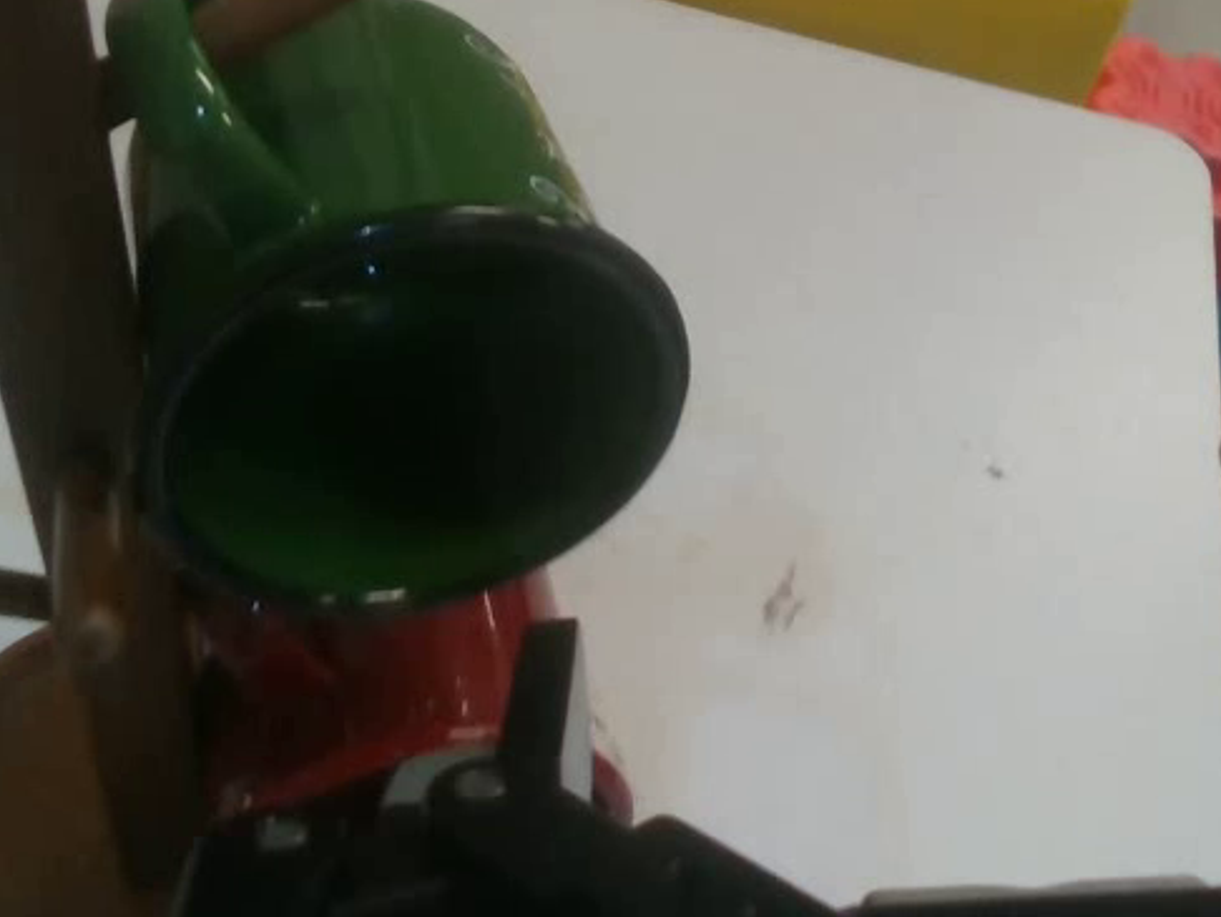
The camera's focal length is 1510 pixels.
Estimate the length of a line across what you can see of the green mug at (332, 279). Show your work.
Actual size ≈ 7.9 cm
Endpoints: (142, 293), (641, 258)
Size in the image = √((641 − 142)² + (293 − 258)²) = 500 px
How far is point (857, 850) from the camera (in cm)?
45.4
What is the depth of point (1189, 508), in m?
0.56
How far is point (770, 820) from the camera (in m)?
0.46
